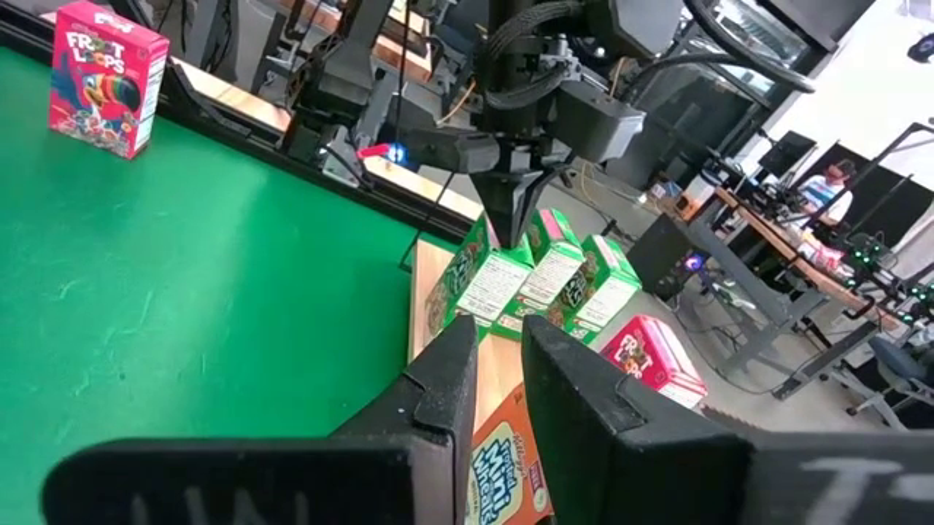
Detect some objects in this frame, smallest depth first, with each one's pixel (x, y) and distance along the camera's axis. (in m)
orange cereal box: [507, 476]; 0.240 m
red cereal box: [647, 349]; 0.385 m
red cereal box: [108, 69]; 0.427 m
green cereal box: [558, 254]; 0.437 m
wooden desk: [499, 368]; 0.456 m
green cereal box: [606, 282]; 0.465 m
wooden desk: [774, 235]; 2.976 m
black office chair: [898, 366]; 3.248 m
black computer tower: [660, 255]; 3.442 m

